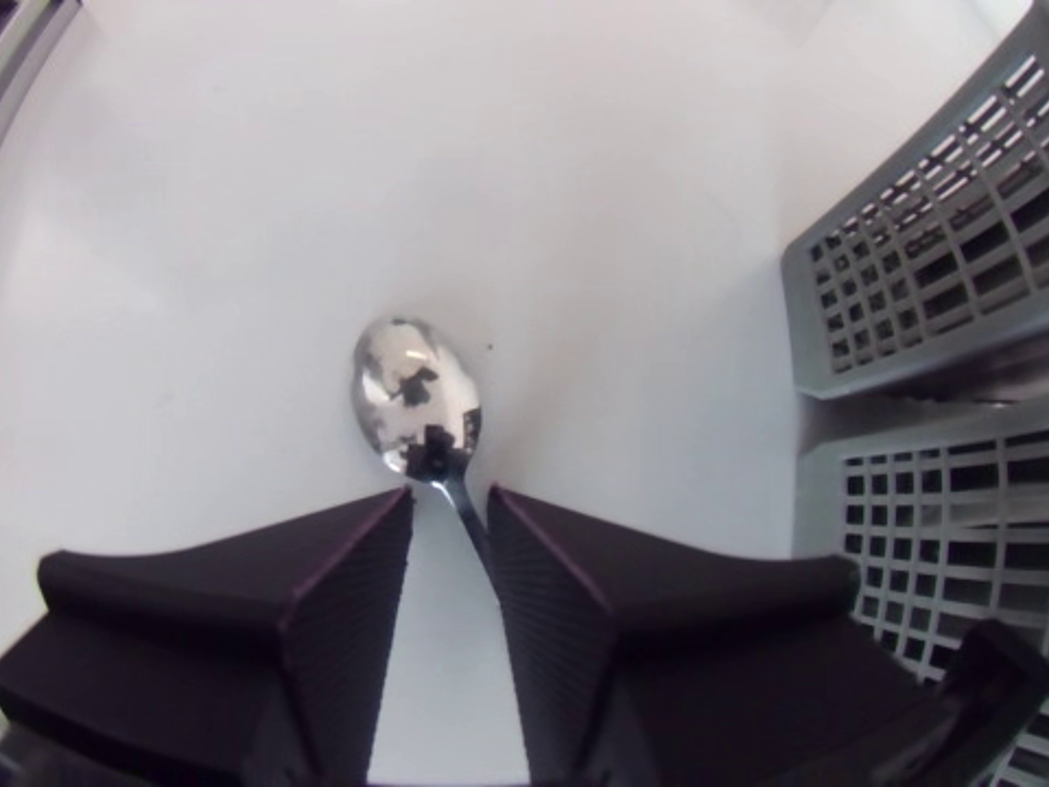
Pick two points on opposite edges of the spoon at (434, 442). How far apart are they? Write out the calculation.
Physical span ≈ 2.4 cm
Edges: (372, 446), (477, 440)
Apparent span = √((477 - 372)² + (446 - 440)²) = 105 px
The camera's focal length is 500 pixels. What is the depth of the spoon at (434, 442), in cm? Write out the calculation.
Distance from the camera = focal length × physical span / apparent span = 500 × 2.4 / 105 = 11.4 cm
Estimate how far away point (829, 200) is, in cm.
13.2
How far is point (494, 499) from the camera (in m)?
0.097
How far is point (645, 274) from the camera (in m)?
0.127
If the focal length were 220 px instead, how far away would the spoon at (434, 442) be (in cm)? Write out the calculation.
Distance from the camera = focal length × physical span / apparent span = 220 × 2.4 / 105 = 5.0 cm
